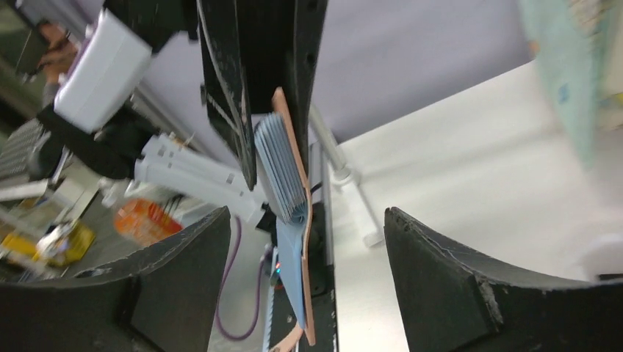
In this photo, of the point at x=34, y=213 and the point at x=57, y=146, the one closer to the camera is the point at x=57, y=146.
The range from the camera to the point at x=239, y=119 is 19.7 centimeters.
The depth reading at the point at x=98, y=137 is 40.9 centimeters.
